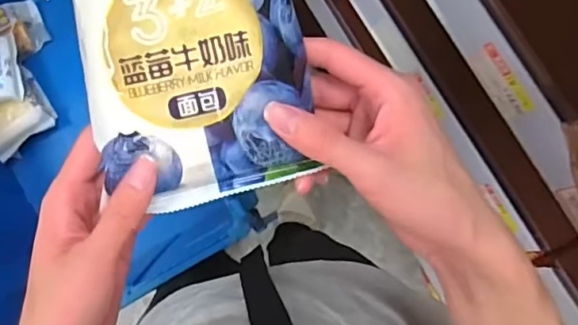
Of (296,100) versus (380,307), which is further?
(380,307)

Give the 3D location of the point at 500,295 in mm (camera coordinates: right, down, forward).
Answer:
(115, 72, 330)

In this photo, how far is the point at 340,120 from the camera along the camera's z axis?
345 millimetres

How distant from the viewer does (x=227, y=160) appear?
29.9 cm

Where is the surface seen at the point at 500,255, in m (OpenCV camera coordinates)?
(0.110, 0.048, 0.316)

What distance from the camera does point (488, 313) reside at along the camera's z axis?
0.34 m

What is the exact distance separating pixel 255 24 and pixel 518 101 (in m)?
0.28

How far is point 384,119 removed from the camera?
1.022 feet

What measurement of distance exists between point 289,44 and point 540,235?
0.50 m

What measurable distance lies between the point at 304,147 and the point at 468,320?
14.4 cm

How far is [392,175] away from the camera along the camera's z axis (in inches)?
11.83

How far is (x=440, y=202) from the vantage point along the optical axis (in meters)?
0.30

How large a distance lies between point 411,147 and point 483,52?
21.3cm

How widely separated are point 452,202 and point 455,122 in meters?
0.40

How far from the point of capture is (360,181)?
0.30 meters

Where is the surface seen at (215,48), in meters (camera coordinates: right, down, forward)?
(-0.038, -0.059, 0.277)

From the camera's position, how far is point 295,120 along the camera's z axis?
30.0 centimetres

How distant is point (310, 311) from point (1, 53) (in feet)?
2.31

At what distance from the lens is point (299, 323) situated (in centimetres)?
46.4

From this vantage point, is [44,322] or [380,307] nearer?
[44,322]
